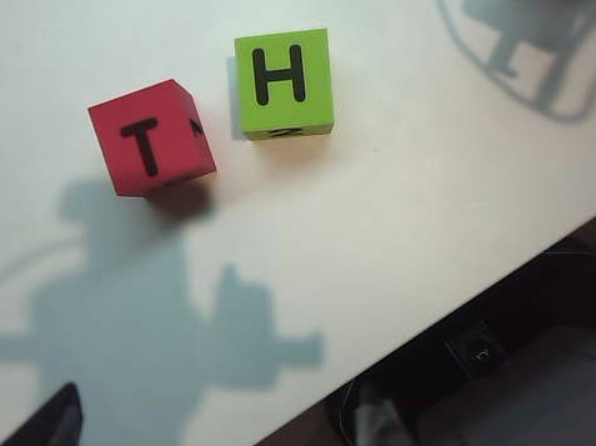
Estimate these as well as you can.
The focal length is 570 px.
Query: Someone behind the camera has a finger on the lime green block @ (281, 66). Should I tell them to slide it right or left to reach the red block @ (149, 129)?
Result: left
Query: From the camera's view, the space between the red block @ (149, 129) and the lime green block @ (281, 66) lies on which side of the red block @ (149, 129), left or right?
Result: right
